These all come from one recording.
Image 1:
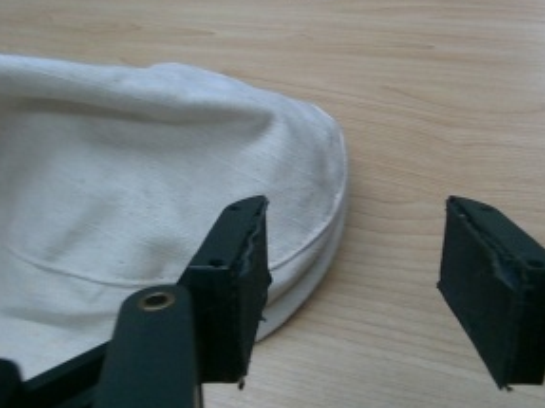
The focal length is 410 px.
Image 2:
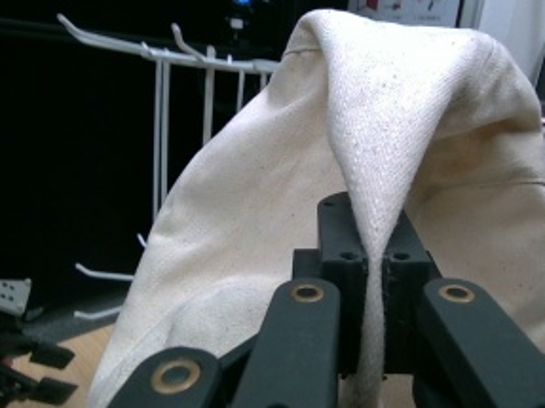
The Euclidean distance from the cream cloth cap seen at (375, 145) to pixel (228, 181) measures 10 centimetres.
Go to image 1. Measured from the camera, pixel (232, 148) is 17 centimetres away.
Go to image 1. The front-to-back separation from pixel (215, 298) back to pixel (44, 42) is 30 centimetres.
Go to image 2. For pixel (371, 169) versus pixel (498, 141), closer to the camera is pixel (371, 169).
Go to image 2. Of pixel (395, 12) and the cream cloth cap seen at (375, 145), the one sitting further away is pixel (395, 12).
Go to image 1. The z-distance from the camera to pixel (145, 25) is 37 centimetres.
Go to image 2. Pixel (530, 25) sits 140 centimetres from the camera.
